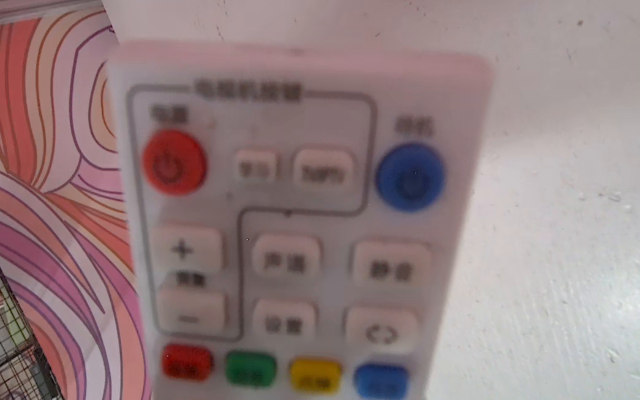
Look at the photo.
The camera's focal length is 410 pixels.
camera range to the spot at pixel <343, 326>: 62 millimetres
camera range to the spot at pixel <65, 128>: 612 millimetres
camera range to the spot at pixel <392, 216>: 56 millimetres
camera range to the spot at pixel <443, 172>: 53 millimetres
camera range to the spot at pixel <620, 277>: 192 millimetres
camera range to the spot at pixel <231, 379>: 65 millimetres
